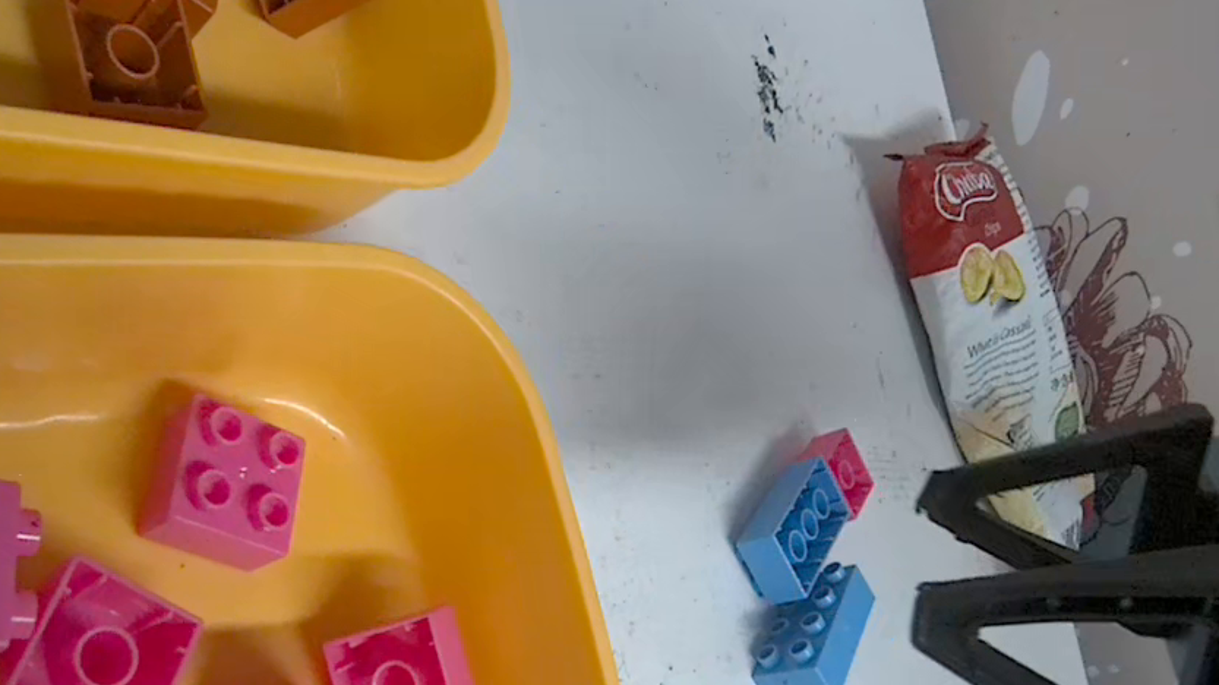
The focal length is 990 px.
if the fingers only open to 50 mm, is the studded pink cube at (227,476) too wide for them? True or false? False.
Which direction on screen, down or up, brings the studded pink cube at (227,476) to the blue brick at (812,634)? Down.
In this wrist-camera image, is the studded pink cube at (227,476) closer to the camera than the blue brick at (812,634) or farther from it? Closer.
